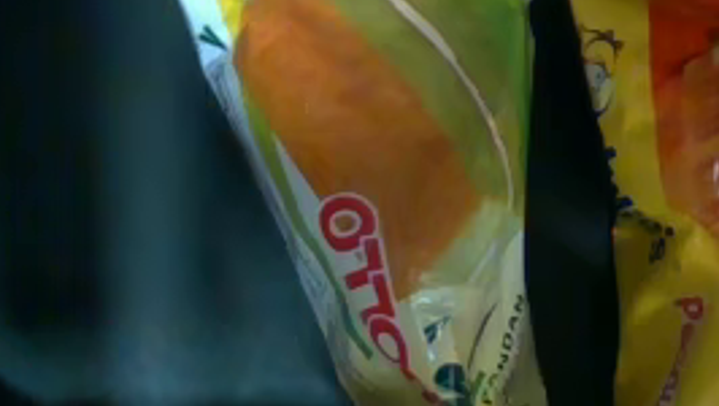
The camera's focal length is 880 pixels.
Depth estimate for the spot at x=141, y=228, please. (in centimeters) Around 14.0 cm.
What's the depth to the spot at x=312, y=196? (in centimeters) Close to 10.8 cm.
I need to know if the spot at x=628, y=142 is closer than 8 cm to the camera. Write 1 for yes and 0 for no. 0
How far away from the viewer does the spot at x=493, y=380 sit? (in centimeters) The depth is 10.3 cm.
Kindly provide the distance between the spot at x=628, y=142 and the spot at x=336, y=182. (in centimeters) The distance is about 4.3 cm.
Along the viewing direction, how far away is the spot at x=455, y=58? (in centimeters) Depth: 11.2 cm.
